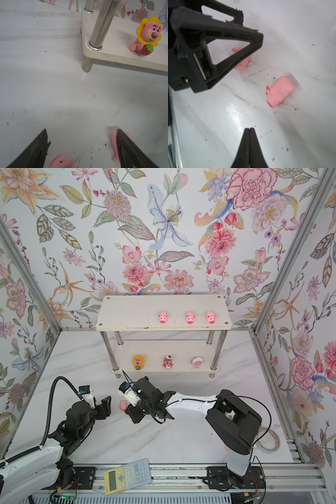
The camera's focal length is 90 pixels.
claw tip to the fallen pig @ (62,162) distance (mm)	66
